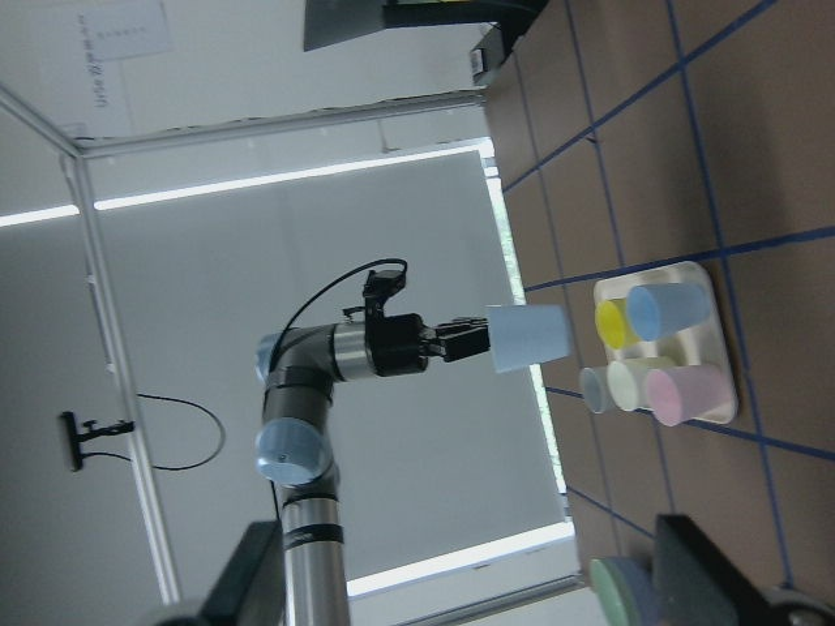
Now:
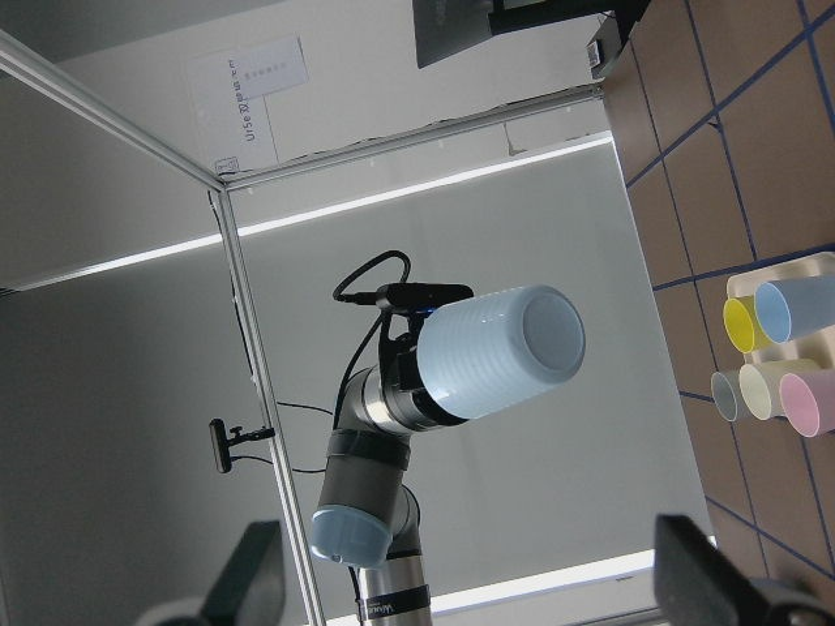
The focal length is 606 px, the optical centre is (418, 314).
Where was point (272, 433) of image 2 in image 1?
[131, 428]
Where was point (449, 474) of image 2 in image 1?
hidden
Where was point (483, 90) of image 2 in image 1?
[360, 84]
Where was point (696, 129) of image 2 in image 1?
[573, 143]
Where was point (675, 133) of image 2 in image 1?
[552, 145]
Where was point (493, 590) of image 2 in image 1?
[356, 584]
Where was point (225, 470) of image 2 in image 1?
[75, 468]
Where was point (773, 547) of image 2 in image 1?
[623, 527]
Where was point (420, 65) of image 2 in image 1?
[306, 48]
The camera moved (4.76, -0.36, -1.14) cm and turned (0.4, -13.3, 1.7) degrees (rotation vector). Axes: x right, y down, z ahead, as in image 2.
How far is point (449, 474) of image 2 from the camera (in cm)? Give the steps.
Same point in image 1: hidden, so can't triangulate
Depth ≈ 252.0 cm
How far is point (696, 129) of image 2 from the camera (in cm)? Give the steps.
Same point in image 1: (573, 143)
Lens distortion: small
With the camera's turn undone = (573, 143) rotated by (-0.4, 13.3, -1.7) degrees = (729, 125)
Parallax in x = 729 − 696 = 33 px
Pixels from centre = 729 − 418 = 311 px
Depth = (focal length × move right − pixels from centre × move ahead) ÷ parallax = (606 × 4.76 − 311 × (-1.14)) ÷ 33 = (2884.56 − (-354.54)) ÷ 33 = 3239.1 ÷ 33 = 98.2 cm
